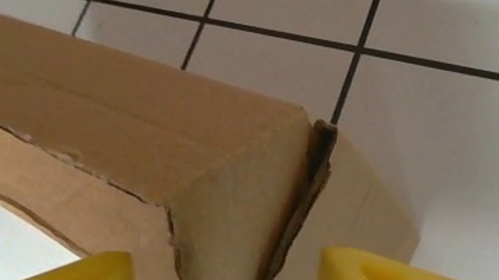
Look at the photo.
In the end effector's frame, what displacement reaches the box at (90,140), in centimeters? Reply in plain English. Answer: 2.5 centimeters left, 1.6 centimeters up and 1.7 centimeters forward, relative to the hand.
